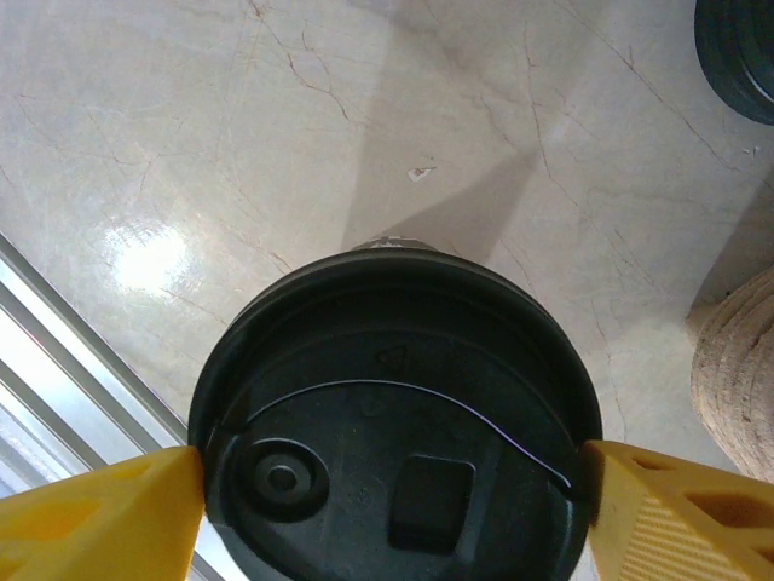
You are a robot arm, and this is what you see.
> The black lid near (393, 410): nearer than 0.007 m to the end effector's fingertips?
no
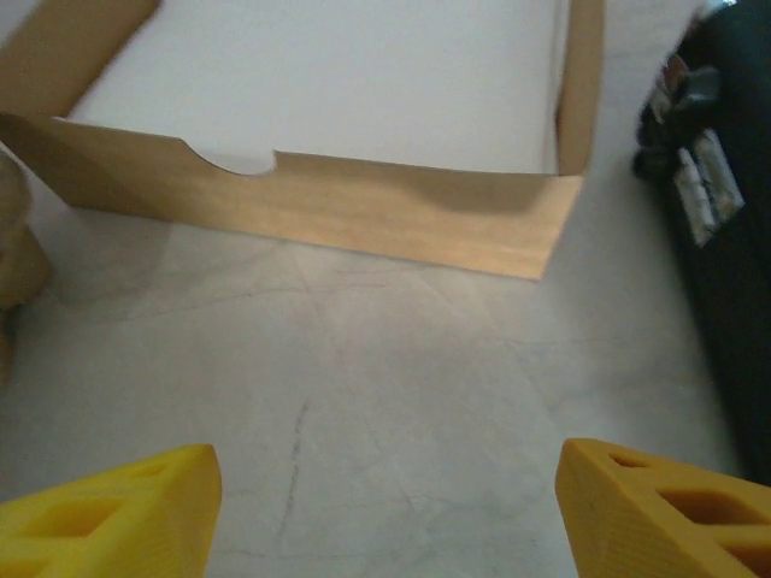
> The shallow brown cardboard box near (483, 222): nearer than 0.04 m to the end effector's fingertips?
no
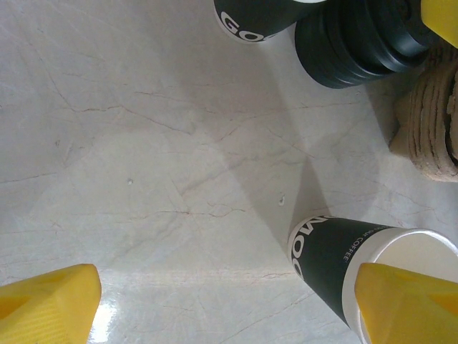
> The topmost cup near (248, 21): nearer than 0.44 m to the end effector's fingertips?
yes
